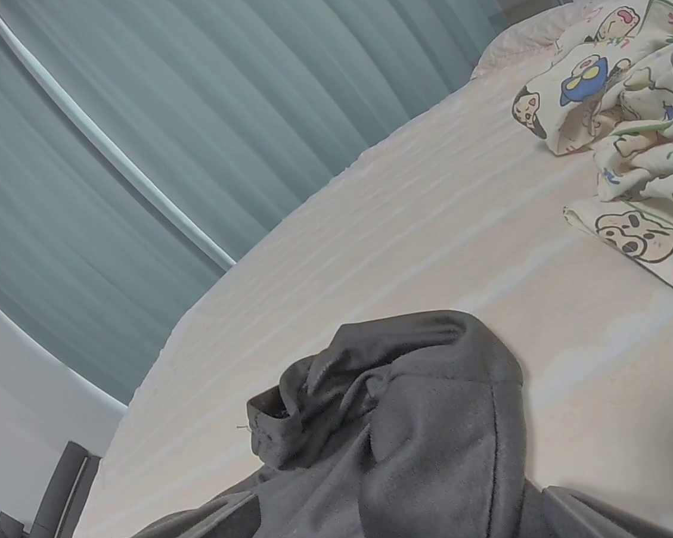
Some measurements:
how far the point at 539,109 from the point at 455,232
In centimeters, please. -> About 12.9 cm.
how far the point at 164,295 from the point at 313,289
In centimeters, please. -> About 158.6 cm.
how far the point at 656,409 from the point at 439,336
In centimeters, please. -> About 10.0 cm.
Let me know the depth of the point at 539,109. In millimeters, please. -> About 215 mm.
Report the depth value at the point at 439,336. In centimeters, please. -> About 14.3 cm.
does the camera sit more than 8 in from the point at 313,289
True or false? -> True.
